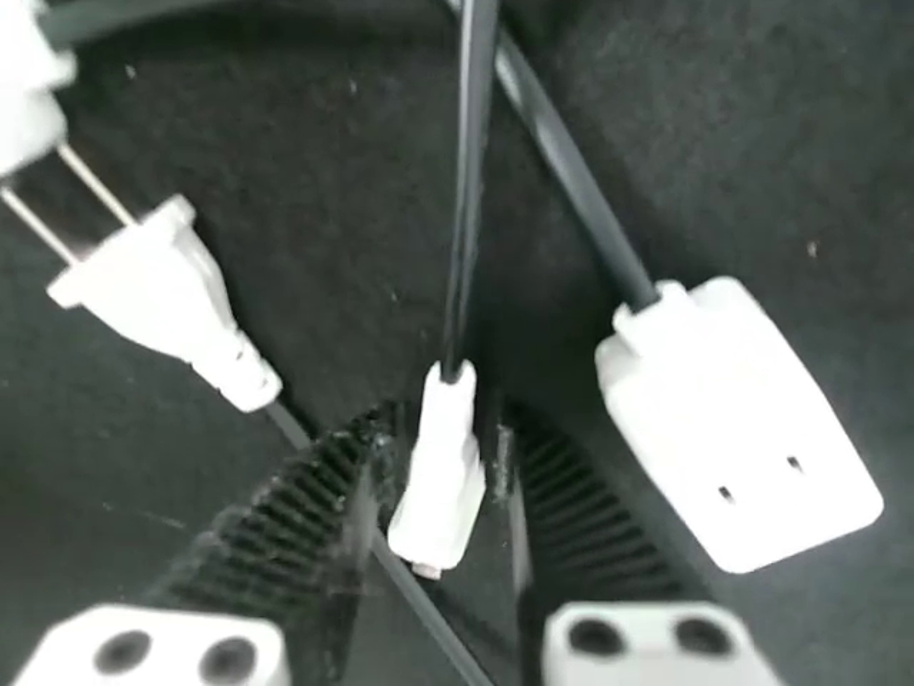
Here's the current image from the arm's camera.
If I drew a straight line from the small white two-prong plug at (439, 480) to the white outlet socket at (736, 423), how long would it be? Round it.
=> 5 cm
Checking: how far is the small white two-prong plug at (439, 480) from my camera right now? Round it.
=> 12 cm
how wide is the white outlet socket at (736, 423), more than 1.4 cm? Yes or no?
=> yes
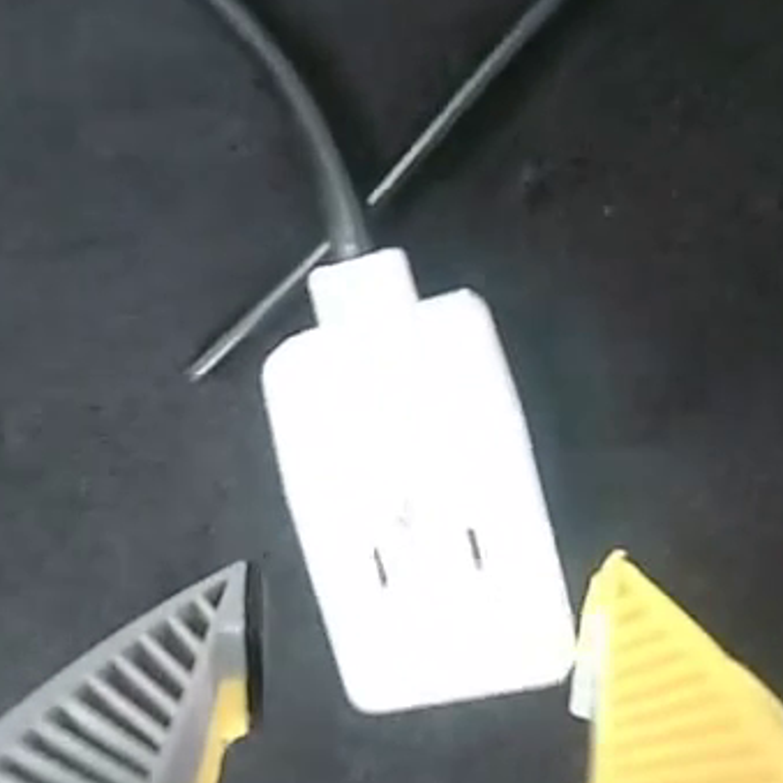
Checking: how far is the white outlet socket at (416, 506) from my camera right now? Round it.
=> 12 cm
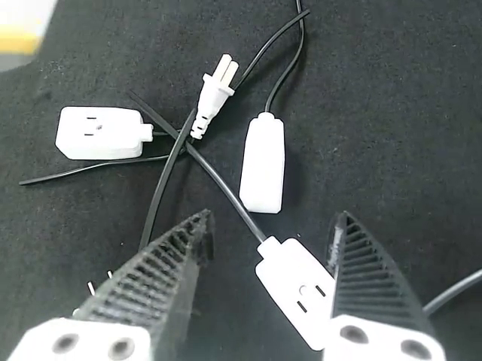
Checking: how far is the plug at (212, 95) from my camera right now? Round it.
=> 21 cm
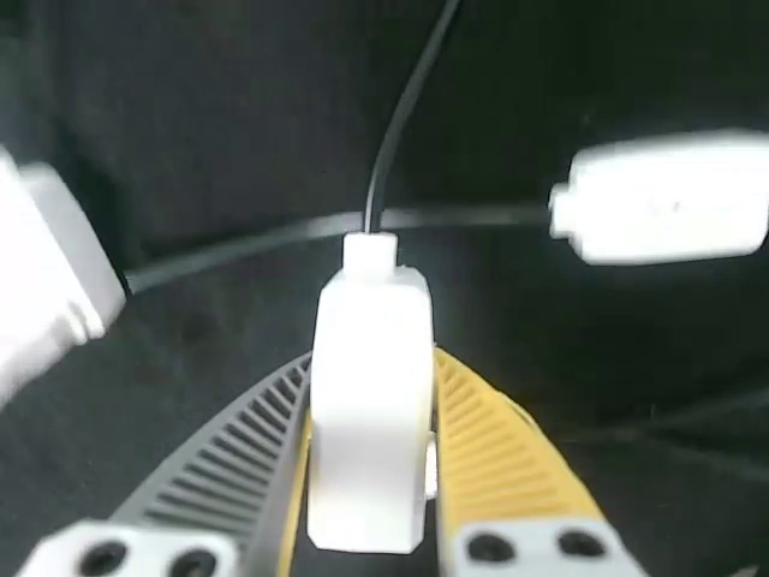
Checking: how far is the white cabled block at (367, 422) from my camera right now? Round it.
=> 11 cm
